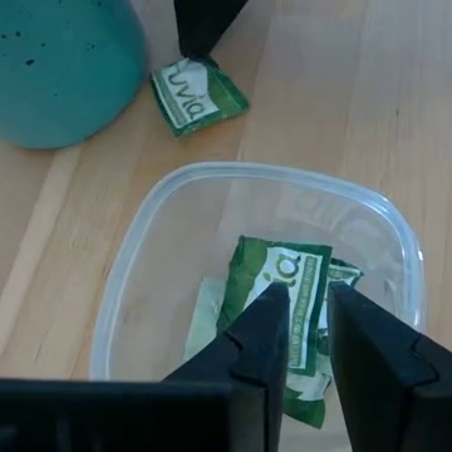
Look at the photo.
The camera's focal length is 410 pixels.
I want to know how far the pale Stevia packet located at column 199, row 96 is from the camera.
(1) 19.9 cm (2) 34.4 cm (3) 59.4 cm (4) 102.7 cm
(1)
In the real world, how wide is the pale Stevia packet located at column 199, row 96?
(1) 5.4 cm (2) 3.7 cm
(2)
